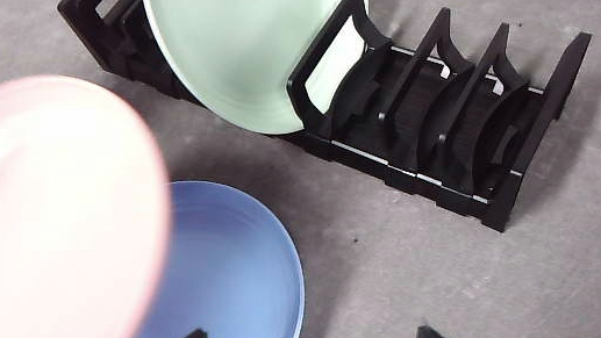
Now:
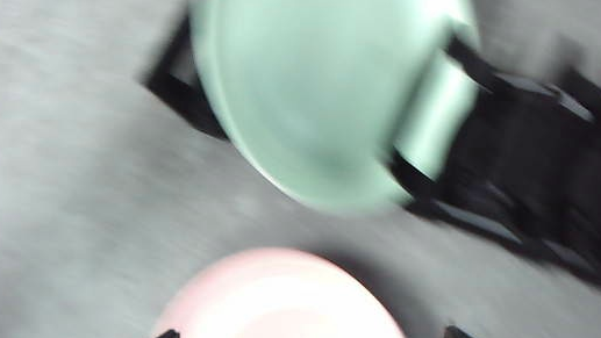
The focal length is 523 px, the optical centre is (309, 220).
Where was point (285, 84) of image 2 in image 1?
[207, 10]
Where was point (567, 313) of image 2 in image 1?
[429, 232]
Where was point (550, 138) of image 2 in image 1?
[424, 94]
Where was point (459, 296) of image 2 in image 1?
[344, 220]
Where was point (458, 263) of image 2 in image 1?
[345, 193]
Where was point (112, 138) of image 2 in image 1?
[13, 72]
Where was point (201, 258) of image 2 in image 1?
hidden
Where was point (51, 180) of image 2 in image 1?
out of view
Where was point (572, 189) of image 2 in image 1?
[438, 130]
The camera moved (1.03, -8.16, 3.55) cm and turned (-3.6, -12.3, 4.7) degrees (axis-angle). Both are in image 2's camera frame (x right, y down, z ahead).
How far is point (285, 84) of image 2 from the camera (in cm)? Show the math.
Match in image 1: (207, 10)
Lens distortion: small
With the camera's turn undone = (207, 10) rotated by (3.6, 12.3, -4.7) degrees = (301, -19)
Disparity in y = -19 - 84 = -103 px
Pixels from centre = -19 - 220 = -239 px
Depth = (focal length · move down - pixels from centre · move ahead) / disparity = (523 · (-8.16) - (-239) · 3.55) / (-103) = (-4267.68 - (-848.45)) / (-103) = -3419.23 / (-103) = 33.2 cm
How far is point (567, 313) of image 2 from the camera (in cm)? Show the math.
Match in image 1: (429, 232)
Lens distortion: small
With the camera's turn undone = (429, 232) rotated by (3.6, 12.3, -4.7) degrees = (555, 183)
Disparity in y = 183 - 313 = -130 px
Pixels from centre = 183 - 220 = -37 px
Depth = (focal length · move down - pixels from centre · move ahead) / disparity = (523 · (-8.16) - (-37) · 3.55) / (-130) = (-4267.68 - (-131.35)) / (-130) = -4136.33 / (-130) = 31.8 cm
